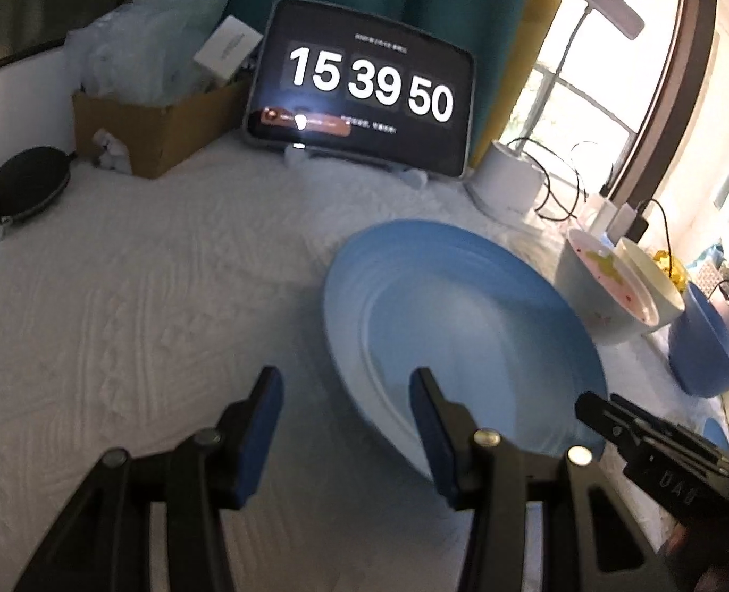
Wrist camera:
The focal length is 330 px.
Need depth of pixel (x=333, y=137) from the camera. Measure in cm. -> 29.7 cm
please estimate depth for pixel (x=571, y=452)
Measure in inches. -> 2.7 in
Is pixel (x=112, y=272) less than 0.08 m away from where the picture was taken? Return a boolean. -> false
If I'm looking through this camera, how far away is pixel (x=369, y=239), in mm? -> 190 mm
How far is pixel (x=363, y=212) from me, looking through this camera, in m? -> 0.259 m
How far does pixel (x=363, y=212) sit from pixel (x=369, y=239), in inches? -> 3.0 in
